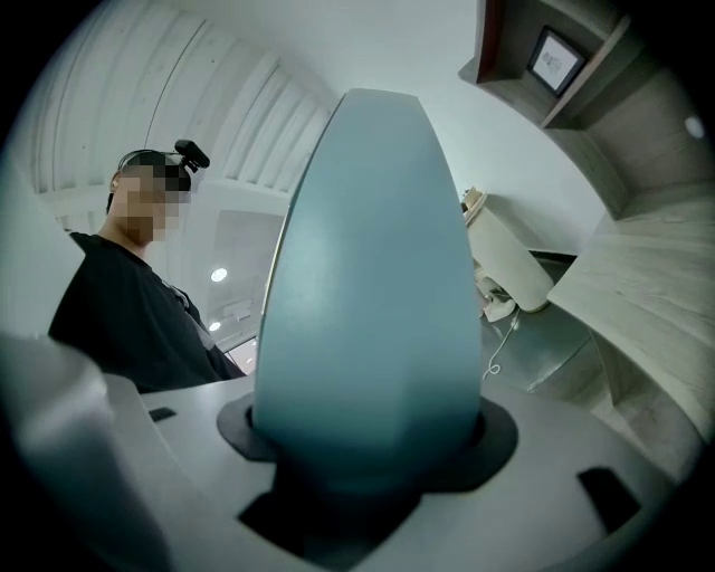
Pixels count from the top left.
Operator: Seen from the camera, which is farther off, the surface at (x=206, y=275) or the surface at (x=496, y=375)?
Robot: the surface at (x=206, y=275)
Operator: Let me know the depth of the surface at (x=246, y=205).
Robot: 145 cm
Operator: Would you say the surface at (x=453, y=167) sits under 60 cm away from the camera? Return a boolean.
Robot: false
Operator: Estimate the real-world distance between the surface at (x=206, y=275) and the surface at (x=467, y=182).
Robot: 296 cm
